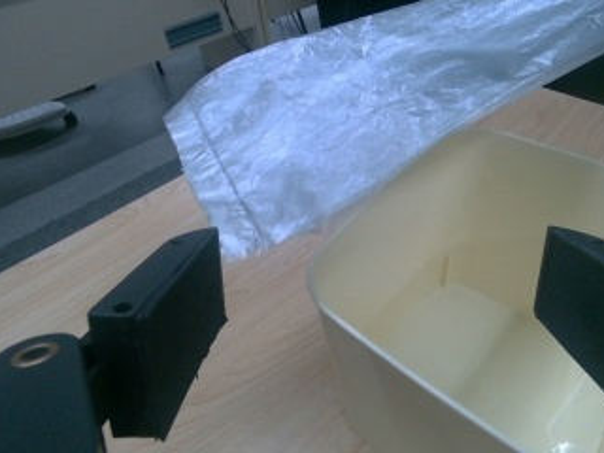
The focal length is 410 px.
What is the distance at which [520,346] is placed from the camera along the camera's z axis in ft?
0.924

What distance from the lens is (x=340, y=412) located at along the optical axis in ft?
0.885

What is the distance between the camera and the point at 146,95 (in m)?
1.940

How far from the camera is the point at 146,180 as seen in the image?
1.482m

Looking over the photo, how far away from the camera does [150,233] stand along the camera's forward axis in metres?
0.416

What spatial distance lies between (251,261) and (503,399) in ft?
0.743

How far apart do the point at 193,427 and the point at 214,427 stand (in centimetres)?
1.4

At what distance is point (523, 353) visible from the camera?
277 millimetres

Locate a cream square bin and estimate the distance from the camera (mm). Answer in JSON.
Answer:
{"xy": [465, 312], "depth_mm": 306}

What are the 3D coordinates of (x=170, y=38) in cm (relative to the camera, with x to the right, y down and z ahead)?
(-43.8, -63.3, 141.8)

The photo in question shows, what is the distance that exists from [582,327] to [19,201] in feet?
5.671

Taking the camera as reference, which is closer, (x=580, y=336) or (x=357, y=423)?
(x=580, y=336)

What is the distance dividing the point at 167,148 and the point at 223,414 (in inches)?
57.93

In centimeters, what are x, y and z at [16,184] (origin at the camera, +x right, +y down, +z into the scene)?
(-101.6, -15.2, 154.8)

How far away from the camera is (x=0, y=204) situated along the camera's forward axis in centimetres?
147.5

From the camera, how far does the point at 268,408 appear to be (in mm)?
278

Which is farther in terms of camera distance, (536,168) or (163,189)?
(163,189)

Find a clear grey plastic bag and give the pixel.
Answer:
(361, 104)

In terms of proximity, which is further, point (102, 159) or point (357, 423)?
point (102, 159)
